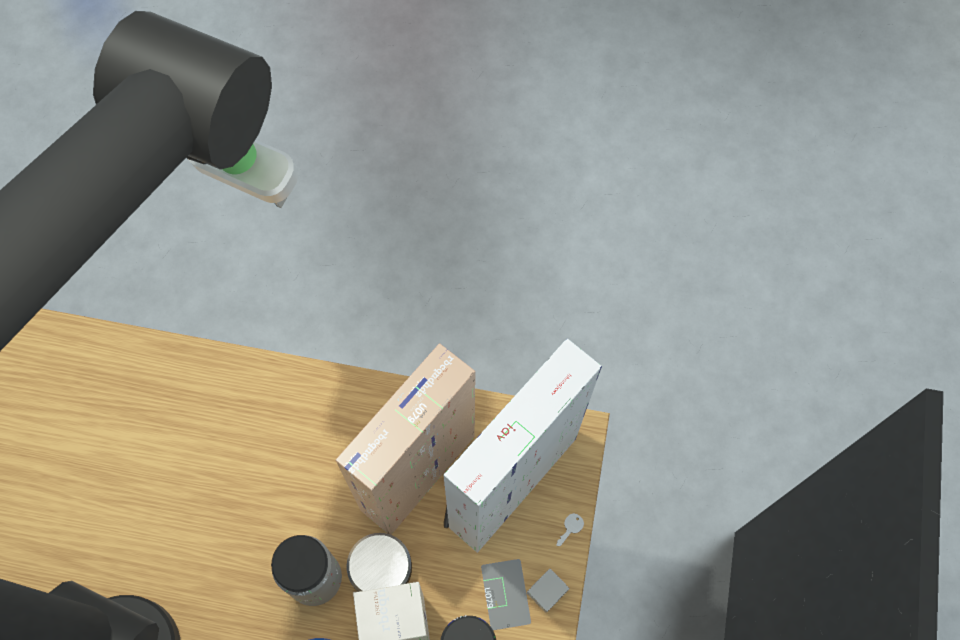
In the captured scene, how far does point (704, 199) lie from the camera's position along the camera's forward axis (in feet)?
7.697

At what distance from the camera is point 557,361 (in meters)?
1.168

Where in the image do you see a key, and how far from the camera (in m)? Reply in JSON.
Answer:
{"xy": [571, 527], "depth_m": 1.413}

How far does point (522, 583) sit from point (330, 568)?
269mm

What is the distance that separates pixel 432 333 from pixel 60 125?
1.011 meters

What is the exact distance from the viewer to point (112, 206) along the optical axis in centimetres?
82.0

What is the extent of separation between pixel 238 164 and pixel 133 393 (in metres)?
0.561

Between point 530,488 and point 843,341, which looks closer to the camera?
point 530,488

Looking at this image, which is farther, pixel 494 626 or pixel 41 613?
pixel 494 626

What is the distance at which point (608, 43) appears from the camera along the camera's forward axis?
2.500m

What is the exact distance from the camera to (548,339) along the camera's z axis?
2219 millimetres

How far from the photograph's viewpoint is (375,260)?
7.492ft

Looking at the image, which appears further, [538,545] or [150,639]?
[538,545]

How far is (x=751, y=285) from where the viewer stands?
2.269m

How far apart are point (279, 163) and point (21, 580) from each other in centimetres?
72.2

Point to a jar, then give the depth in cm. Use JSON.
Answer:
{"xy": [306, 570], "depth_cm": 125.6}

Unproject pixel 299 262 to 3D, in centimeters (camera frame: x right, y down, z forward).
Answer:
(-39.7, -12.6, 228.0)

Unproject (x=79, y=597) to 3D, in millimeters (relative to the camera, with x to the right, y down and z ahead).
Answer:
(-466, 323, 1206)

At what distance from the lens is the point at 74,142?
0.819 metres
